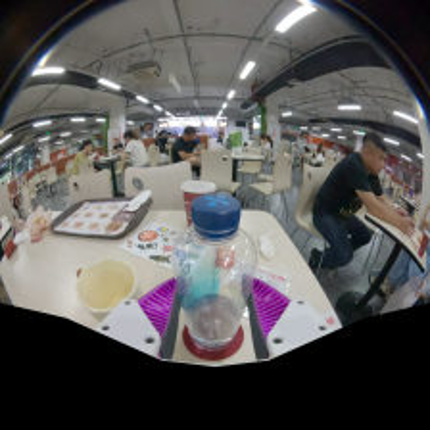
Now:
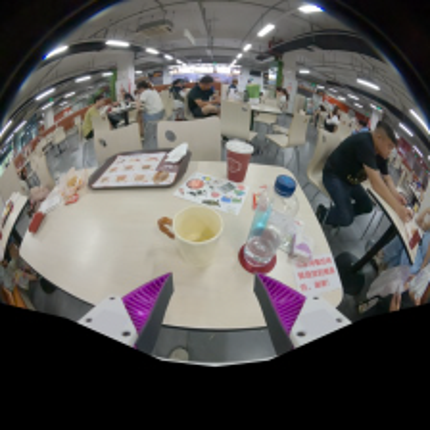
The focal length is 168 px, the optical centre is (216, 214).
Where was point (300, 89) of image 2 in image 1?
[284, 134]
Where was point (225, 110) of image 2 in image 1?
[206, 160]
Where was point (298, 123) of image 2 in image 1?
[282, 165]
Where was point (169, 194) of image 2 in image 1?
[116, 246]
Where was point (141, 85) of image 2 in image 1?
[127, 134]
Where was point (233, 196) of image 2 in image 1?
[189, 251]
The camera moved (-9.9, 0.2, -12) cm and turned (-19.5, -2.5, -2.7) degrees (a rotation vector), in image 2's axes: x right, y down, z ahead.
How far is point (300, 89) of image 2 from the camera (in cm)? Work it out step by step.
Same point in image 1: (284, 134)
Lens distortion: too large to triangulate
Estimated depth ≈ 458.9 cm
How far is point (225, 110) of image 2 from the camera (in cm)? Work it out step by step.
Same point in image 1: (206, 160)
Lens distortion: too large to triangulate
Estimated depth ≈ 155.4 cm
